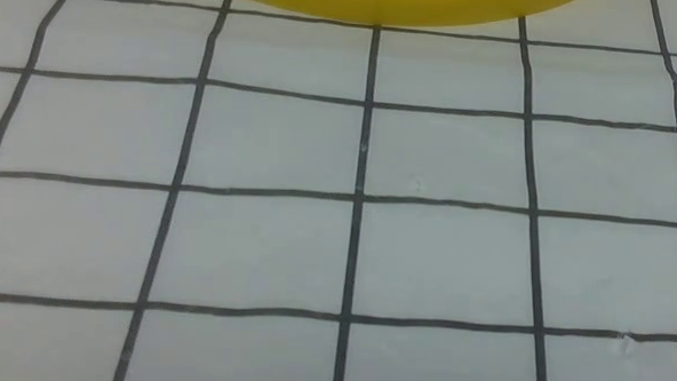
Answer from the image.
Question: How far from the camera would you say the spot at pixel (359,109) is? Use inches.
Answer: From the lens, the spot at pixel (359,109) is about 12 in away.

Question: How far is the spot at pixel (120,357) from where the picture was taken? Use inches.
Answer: In camera coordinates, the spot at pixel (120,357) has a depth of 10 in.

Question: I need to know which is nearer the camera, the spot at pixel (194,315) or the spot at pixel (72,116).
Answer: Weighing the spot at pixel (194,315) against the spot at pixel (72,116) for camera distance, the nearer is the spot at pixel (194,315).

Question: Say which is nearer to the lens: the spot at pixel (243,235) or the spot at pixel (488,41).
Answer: Of the spot at pixel (243,235) and the spot at pixel (488,41), the shallower in depth is the spot at pixel (243,235).

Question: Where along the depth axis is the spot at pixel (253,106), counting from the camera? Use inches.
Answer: The distance between the lens and the spot at pixel (253,106) is 12 in.

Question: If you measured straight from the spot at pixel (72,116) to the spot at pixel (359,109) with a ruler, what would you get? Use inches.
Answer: The spot at pixel (72,116) and the spot at pixel (359,109) sit about 3 in from each other.

